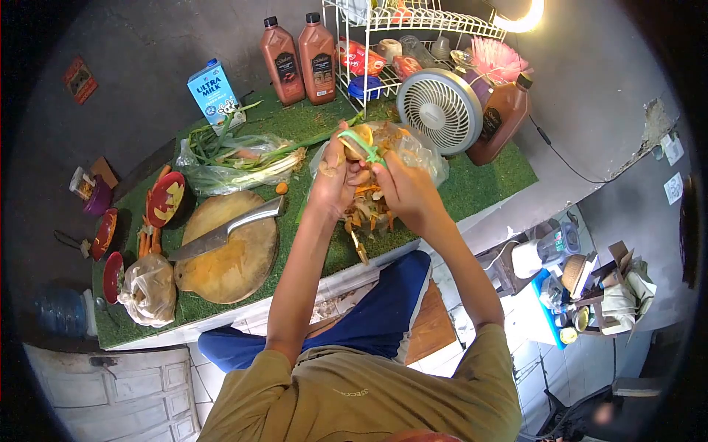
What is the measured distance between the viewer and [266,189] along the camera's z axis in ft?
1.502

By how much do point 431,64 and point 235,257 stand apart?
2.218ft

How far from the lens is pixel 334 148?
285 mm

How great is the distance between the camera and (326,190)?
29.5cm

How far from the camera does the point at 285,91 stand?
486mm

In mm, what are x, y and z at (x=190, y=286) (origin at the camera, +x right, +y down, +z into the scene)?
(-334, 116, 371)

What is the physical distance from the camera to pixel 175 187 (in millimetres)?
441

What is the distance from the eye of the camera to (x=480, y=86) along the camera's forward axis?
418mm

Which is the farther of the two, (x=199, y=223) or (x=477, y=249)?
(x=477, y=249)

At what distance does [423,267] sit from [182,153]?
722 mm

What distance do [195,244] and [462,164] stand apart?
628mm

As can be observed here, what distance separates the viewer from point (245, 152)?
45.1 cm

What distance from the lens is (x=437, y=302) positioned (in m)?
1.058

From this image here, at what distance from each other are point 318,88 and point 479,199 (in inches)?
18.36

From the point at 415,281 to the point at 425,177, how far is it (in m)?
0.412

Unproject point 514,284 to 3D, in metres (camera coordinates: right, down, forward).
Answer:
(0.825, 0.280, 0.910)

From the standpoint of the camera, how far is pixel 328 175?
28.8 centimetres

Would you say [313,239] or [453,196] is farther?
[453,196]

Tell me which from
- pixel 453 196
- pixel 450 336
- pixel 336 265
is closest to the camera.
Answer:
pixel 336 265

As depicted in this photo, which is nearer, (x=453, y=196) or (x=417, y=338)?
(x=453, y=196)

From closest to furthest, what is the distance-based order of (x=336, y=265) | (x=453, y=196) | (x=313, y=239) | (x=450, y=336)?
(x=313, y=239) → (x=336, y=265) → (x=453, y=196) → (x=450, y=336)

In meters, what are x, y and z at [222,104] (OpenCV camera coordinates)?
(-0.324, -0.315, 0.436)

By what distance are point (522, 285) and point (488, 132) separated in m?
0.937
